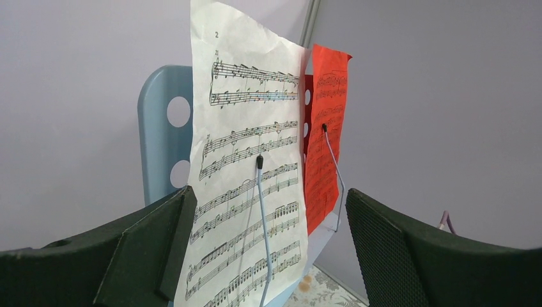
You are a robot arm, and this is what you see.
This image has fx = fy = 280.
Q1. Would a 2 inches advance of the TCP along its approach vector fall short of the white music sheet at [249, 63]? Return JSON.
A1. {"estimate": true}

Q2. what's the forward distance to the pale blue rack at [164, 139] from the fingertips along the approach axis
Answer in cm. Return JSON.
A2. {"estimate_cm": 4.3}

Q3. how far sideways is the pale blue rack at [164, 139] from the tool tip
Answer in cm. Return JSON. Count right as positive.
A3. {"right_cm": -6.9}

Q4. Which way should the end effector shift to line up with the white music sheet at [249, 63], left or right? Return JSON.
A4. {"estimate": "left"}

